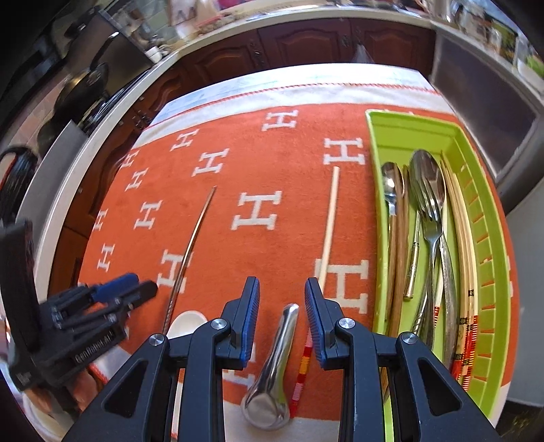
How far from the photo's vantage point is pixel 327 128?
242mm

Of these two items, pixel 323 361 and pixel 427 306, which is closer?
pixel 323 361

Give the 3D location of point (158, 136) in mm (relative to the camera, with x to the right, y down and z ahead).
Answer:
(-263, -209, 358)

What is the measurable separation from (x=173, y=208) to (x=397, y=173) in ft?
0.871

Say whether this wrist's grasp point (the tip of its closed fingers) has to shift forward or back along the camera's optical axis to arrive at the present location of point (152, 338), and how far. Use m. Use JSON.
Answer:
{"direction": "back", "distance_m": 0.066}

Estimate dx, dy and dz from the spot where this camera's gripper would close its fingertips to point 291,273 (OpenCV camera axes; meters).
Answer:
(0.008, -0.002, 0.050)

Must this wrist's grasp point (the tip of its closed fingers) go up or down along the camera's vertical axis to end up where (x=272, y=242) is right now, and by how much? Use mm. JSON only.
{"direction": "up", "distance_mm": 28}

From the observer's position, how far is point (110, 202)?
0.312m

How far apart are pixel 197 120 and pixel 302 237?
0.322 meters

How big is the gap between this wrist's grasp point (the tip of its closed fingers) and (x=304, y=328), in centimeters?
5.3

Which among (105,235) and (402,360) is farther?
(105,235)

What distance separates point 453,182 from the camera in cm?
16.5

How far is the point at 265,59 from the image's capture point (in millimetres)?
655

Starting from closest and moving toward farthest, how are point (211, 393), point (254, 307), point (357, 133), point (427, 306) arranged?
point (211, 393) → point (254, 307) → point (427, 306) → point (357, 133)

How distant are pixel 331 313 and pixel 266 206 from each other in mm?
145

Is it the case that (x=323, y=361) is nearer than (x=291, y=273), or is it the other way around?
(x=323, y=361)

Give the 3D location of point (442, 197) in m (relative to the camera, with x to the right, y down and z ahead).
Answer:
(0.153, -0.034, 0.153)

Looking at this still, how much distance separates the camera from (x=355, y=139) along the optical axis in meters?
0.225

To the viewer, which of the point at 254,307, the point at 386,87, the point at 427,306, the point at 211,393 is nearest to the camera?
the point at 211,393

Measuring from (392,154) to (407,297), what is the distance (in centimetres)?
15.6

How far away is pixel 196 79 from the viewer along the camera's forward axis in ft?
2.367

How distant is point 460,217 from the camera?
0.149 m

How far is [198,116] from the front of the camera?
34.2 centimetres

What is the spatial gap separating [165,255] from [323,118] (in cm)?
27.0

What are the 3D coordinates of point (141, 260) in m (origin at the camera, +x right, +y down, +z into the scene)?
(-0.182, 0.036, 0.228)

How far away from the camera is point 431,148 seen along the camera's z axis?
18.7 cm

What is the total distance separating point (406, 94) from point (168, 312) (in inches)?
18.44
